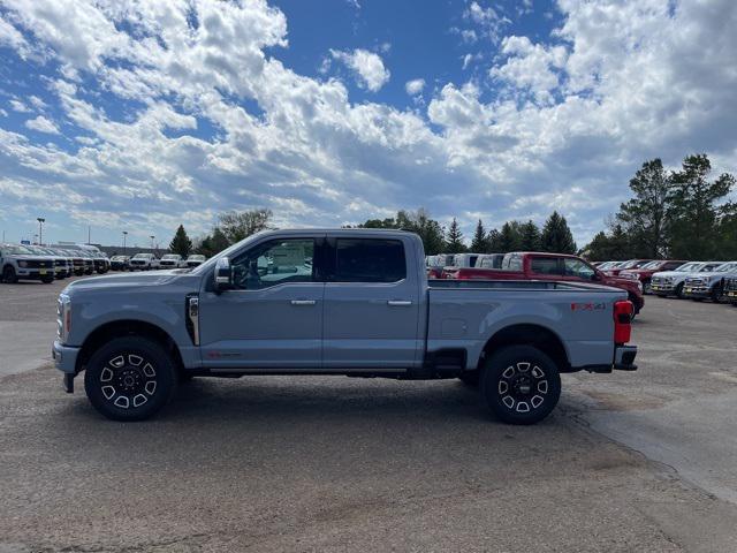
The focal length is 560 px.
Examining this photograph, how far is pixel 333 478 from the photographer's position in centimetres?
436

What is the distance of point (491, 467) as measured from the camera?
4672 millimetres

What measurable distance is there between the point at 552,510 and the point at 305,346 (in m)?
2.81

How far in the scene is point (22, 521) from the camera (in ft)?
11.7

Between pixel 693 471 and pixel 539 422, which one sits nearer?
pixel 693 471

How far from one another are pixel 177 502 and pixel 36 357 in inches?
250

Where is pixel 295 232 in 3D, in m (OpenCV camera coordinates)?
(-0.78, -0.48, 5.96)

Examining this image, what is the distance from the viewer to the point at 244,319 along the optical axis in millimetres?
5668

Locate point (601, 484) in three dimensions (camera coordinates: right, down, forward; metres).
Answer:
(1.83, 1.63, 4.36)

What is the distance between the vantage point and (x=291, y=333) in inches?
225

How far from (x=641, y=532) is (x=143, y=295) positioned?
475 cm

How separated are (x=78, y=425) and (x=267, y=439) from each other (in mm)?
1942

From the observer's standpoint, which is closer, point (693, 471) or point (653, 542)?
point (653, 542)

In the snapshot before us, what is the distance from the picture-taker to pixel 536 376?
5836mm

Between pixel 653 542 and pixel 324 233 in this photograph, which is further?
pixel 324 233

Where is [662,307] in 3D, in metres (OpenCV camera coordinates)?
(11.54, 1.20, 21.81)

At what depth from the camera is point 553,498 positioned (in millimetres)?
4090

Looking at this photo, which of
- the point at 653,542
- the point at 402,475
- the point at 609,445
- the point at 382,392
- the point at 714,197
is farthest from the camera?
the point at 714,197

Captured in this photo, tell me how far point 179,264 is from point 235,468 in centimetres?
4616

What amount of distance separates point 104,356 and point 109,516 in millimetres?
2261

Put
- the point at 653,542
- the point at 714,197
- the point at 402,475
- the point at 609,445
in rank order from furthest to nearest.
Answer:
the point at 714,197, the point at 609,445, the point at 402,475, the point at 653,542

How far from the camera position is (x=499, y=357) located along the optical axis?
5.82 metres

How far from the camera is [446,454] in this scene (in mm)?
4945
